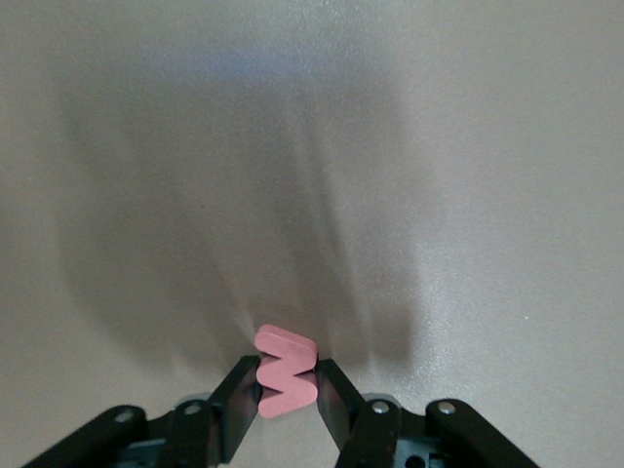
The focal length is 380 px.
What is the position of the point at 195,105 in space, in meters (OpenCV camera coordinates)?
(-0.045, -0.050, 0.143)

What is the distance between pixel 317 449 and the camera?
15.7 cm

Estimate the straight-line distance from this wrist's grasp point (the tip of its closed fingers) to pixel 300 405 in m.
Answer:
0.018

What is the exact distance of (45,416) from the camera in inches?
6.27

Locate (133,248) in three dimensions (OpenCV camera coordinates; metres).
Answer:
(-0.072, 0.005, 0.150)

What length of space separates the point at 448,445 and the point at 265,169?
10.7 cm

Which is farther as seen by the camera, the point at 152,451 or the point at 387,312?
the point at 387,312

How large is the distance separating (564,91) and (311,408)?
0.156 m

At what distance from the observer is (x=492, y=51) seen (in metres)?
0.137

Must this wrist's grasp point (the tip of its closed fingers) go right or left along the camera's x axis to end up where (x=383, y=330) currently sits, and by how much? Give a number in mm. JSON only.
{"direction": "right", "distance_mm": 38}

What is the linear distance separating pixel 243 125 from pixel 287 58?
0.030 m

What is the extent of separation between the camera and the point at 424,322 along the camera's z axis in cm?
14.9

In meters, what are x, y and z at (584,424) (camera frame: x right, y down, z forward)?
(0.109, 0.076, 0.151)

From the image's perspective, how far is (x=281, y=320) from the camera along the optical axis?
0.495 feet

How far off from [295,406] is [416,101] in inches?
4.95

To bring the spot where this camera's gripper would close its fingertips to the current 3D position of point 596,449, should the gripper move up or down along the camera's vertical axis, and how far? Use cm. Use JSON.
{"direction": "down", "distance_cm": 2.7}

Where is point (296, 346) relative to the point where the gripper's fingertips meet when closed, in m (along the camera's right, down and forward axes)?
(0.004, -0.017, -0.018)

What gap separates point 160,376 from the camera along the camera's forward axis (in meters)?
0.156

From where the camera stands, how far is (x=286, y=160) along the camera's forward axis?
144mm

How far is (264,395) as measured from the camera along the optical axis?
5.87 inches

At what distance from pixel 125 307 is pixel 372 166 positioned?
114 mm

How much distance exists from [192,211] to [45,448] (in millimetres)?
123

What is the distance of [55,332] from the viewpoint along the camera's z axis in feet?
0.509

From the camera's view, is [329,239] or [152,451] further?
[329,239]
